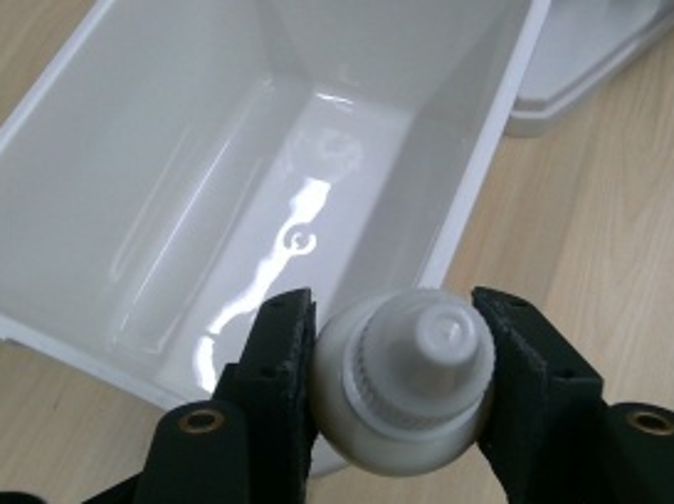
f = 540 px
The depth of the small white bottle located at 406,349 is 8 cm.
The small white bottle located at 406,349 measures 3 cm across.
